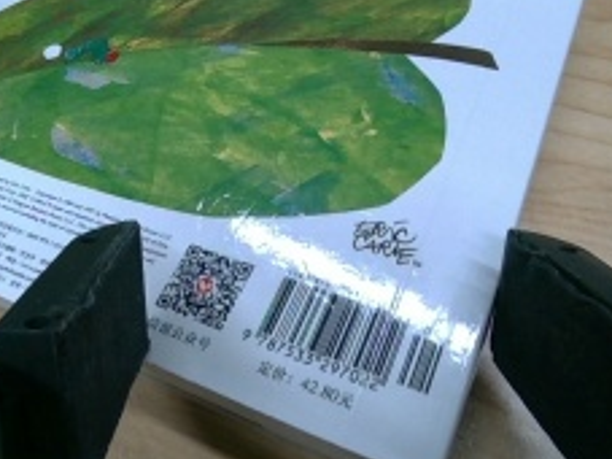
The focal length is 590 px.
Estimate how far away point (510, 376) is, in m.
0.089
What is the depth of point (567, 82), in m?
0.147
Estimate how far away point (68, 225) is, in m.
0.111
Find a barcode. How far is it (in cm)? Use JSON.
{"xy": [349, 336], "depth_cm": 9.1}
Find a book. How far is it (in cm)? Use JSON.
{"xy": [270, 93], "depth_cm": 12.7}
